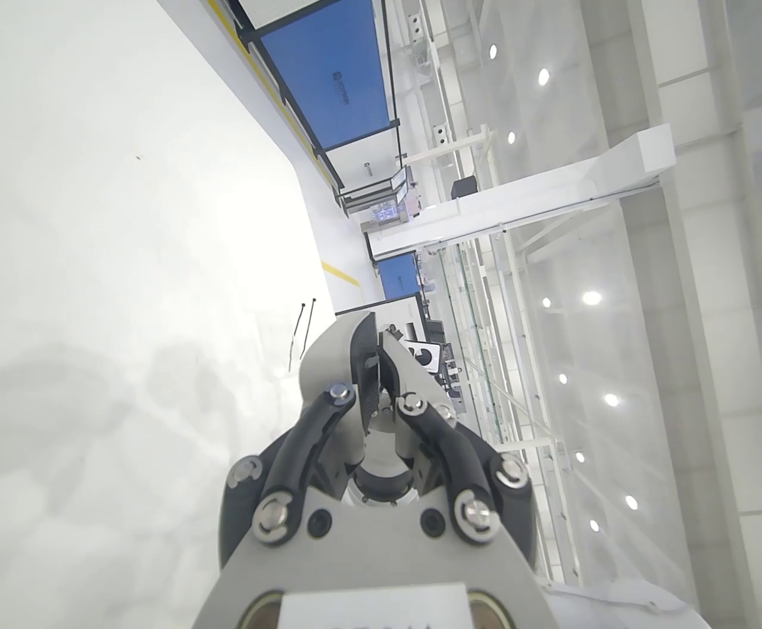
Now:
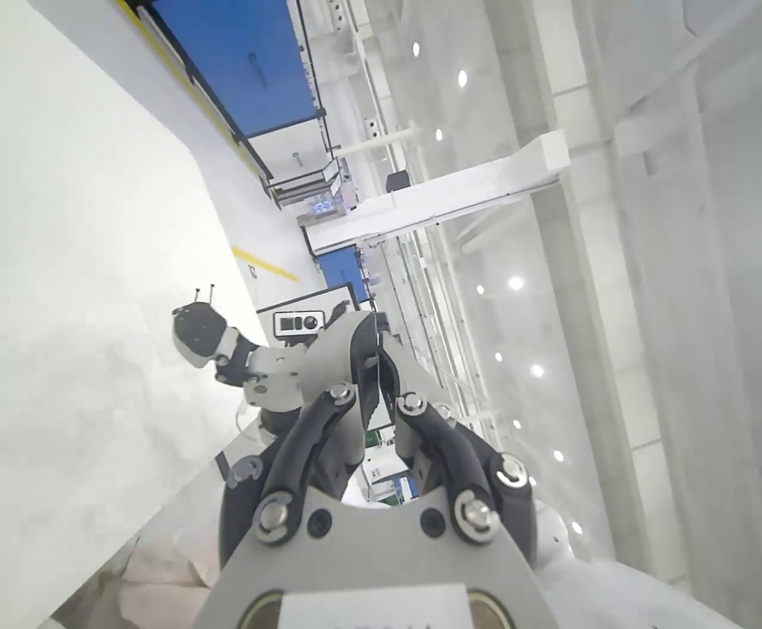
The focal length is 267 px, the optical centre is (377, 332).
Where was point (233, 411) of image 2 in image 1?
hidden
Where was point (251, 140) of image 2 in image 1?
[328, 153]
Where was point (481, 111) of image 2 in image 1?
[564, 112]
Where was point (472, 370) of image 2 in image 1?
[531, 390]
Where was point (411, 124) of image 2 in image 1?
[482, 128]
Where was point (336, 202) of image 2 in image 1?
[400, 209]
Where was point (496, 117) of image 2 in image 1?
[581, 117]
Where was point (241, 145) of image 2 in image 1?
[319, 157]
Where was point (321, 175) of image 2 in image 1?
[389, 183]
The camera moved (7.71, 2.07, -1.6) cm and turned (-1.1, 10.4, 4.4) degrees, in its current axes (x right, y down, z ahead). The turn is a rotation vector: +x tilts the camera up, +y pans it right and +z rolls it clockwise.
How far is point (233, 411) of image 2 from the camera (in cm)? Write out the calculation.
Match in image 1: hidden, so can't triangulate
Estimated depth ≈ 43.6 cm
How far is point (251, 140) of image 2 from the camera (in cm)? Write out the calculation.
Match in image 1: (328, 153)
Lens distortion: small
With the camera's turn undone = (328, 153) rotated by (1.1, -10.4, -4.4) degrees = (259, 141)
Disparity in x = 259 − 251 = 8 px, too small to triangulate
Estimated depth ≈ 267.5 cm
